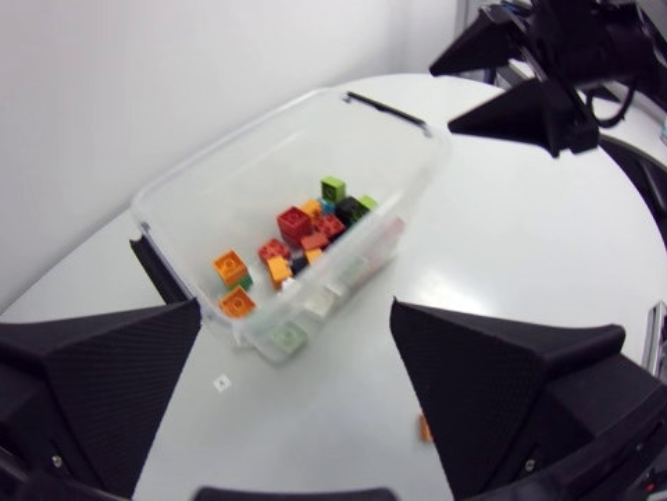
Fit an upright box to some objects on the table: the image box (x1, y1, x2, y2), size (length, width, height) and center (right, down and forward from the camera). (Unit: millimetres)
- clear plastic container: [132, 89, 450, 362], [281, 195, 177], [-30, -23, 340] mm

